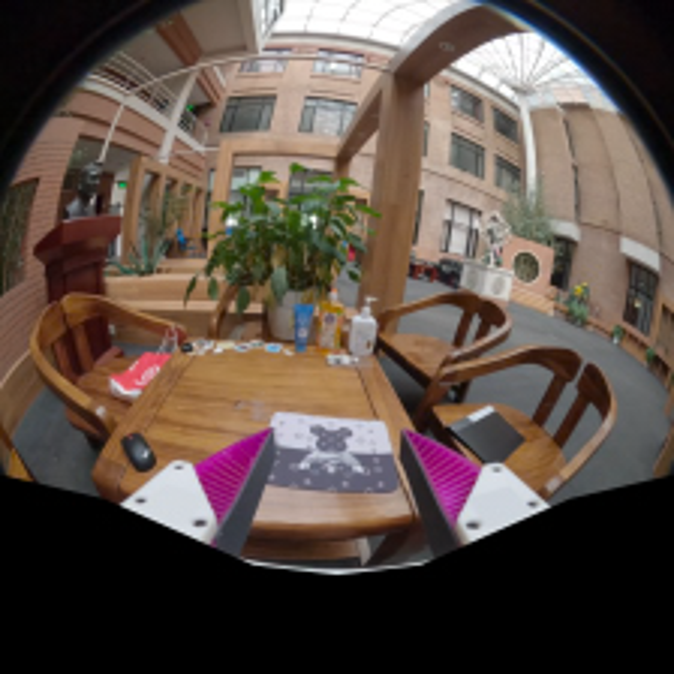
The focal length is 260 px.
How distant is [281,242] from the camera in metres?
1.182

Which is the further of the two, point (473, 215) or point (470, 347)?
point (473, 215)

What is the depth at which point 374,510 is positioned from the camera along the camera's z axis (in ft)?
1.183

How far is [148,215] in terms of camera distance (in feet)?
14.652

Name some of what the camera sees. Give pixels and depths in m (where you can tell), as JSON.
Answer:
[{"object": "glass roof", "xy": [497, 46]}, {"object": "counter", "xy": [242, 392], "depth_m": 0.620}, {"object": "chairs", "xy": [88, 389]}]

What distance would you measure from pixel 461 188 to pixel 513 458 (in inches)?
336.78

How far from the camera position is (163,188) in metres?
4.500

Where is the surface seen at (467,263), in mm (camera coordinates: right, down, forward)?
(3053, -1710, 5473)

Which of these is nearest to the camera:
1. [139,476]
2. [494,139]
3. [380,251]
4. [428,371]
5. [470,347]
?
[139,476]

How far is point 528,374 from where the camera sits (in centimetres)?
231.4

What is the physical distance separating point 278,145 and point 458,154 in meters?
5.927

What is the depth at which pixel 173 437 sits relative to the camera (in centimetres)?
42.7

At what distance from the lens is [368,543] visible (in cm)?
81.7

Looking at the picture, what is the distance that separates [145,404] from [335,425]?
460 millimetres

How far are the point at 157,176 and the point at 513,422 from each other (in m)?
7.339

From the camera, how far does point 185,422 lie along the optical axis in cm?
47.8

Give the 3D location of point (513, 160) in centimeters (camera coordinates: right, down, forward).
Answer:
(637.3, -636.5, 615.1)

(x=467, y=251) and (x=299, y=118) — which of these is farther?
(x=467, y=251)
